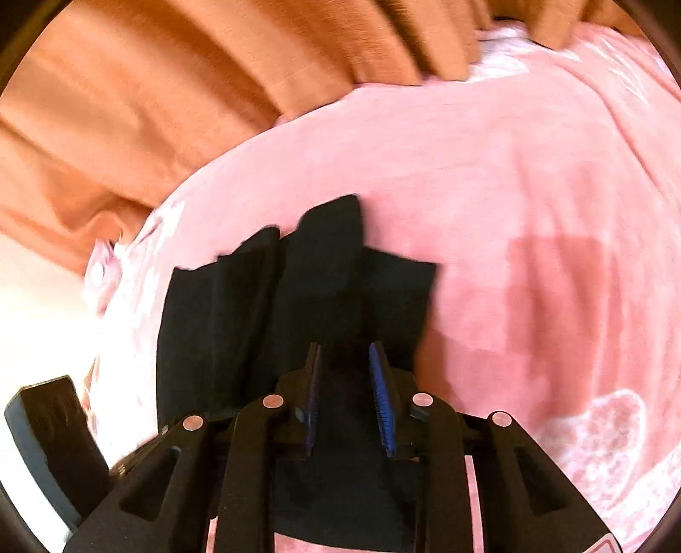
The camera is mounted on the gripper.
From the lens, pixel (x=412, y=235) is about 7.1 inches away.
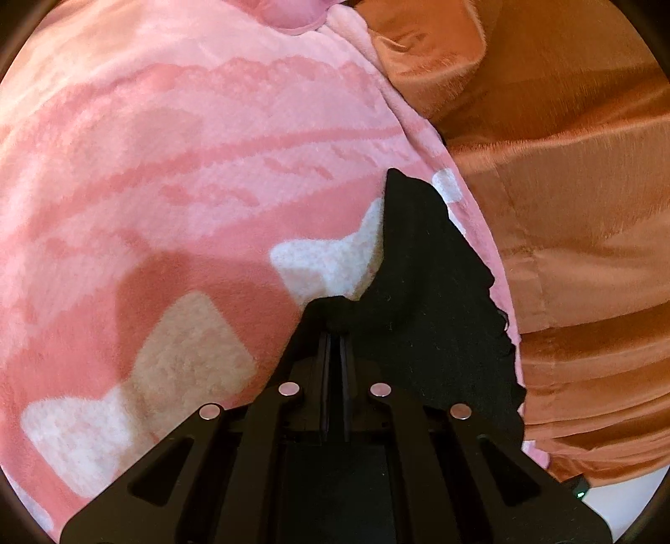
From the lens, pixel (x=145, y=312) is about 3.0 inches away.
